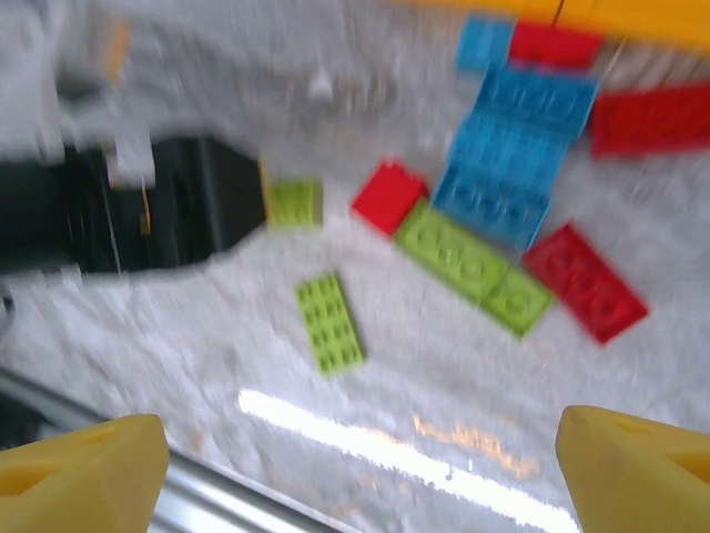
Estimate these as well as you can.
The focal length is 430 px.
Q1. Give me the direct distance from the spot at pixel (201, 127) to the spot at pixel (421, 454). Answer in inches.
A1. ~11.6 inches

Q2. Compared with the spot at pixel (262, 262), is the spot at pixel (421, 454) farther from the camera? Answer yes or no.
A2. No

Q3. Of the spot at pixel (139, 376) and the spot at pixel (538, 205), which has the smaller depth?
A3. The spot at pixel (538, 205)

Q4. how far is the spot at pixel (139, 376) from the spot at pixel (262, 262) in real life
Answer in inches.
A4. ~5.6 inches

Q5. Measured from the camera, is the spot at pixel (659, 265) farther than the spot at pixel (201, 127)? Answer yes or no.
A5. No

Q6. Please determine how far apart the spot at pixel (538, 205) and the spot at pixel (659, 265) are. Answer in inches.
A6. ~3.0 inches

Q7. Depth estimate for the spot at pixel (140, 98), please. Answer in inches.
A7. ~14.6 inches

